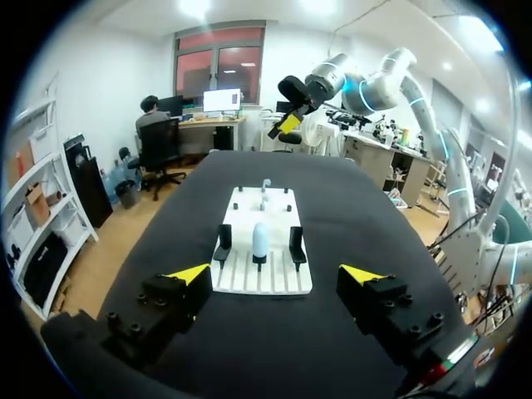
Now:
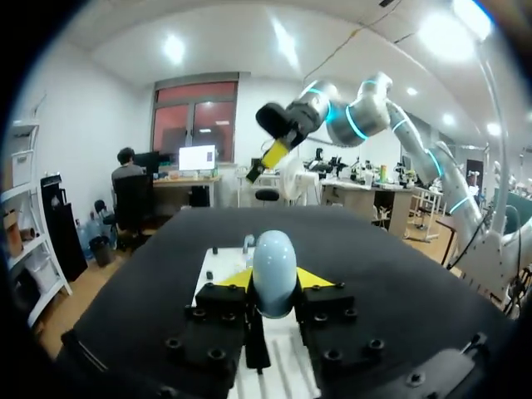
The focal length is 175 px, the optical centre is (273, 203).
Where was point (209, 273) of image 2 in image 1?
[235, 204]
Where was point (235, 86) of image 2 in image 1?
[262, 33]
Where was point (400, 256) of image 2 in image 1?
[385, 217]
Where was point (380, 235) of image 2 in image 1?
[376, 195]
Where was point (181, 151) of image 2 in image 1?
[206, 95]
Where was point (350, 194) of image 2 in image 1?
[369, 150]
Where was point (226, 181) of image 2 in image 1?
[250, 122]
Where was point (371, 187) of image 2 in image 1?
[390, 147]
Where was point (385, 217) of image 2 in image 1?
[400, 179]
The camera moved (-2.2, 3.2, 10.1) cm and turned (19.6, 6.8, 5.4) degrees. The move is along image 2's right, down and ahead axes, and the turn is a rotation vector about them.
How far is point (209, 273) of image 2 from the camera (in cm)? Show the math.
Same point in image 1: (235, 204)
Lens distortion: too large to triangulate
Depth by eye ≈ 24.2 cm
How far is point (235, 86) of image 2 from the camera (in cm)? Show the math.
Same point in image 1: (262, 33)
Lens distortion: too large to triangulate
Depth by eye ≈ 246.0 cm
